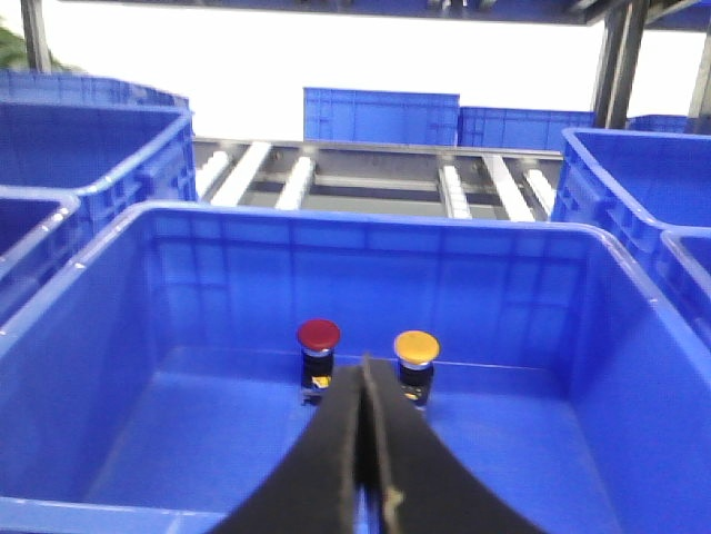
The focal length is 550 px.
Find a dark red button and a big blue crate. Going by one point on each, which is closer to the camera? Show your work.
Dark red button: pixel (319, 334), depth ~ 48.4 cm
Big blue crate: pixel (337, 114), depth ~ 151.7 cm
Comparison: 48.4 < 151.7
Closer to the camera: dark red button
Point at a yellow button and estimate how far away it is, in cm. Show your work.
Location: (416, 345)
Opposite edges: (394, 347), (439, 347)
Apparent size = 439 - 394 = 45 px
True size ~ 3.8 cm
Depth = focal length * true size / apparent size = 550 * 3.8 / 45 = 46.4 cm
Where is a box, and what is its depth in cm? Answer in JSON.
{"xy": [84, 166], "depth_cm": 84.7}
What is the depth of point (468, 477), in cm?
7.3
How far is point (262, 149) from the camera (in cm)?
113.9
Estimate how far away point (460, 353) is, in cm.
55.6
